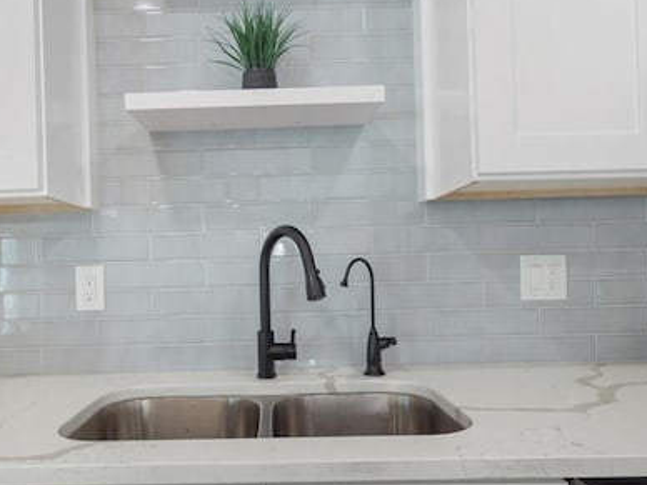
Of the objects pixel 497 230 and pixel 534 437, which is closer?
pixel 534 437

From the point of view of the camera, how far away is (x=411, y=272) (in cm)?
168

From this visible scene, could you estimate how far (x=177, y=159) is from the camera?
165cm

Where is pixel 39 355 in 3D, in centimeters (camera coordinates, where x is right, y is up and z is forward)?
(-78, -31, 160)

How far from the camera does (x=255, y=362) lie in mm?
1648

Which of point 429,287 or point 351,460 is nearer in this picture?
point 351,460

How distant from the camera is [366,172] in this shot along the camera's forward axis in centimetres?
168

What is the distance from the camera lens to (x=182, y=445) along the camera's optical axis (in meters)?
1.00

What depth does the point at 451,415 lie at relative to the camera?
1.31 m

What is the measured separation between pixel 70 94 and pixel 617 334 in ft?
5.15

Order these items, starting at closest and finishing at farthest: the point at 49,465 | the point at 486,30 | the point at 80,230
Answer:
1. the point at 49,465
2. the point at 486,30
3. the point at 80,230

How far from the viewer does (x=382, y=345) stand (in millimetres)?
1563

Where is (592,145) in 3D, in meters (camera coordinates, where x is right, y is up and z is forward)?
(0.57, 0.20, 1.36)

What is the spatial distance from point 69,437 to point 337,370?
720 mm

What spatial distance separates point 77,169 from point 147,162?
0.65 feet

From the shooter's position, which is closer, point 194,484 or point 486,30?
point 194,484

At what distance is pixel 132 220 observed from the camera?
1.63m

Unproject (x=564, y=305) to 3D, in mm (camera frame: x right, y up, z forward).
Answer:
(649, -174, 1714)

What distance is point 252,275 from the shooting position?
165cm

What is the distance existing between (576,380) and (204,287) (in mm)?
956

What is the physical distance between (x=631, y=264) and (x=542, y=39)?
715 millimetres

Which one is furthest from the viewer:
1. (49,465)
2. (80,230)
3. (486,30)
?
(80,230)

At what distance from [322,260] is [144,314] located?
1.68ft
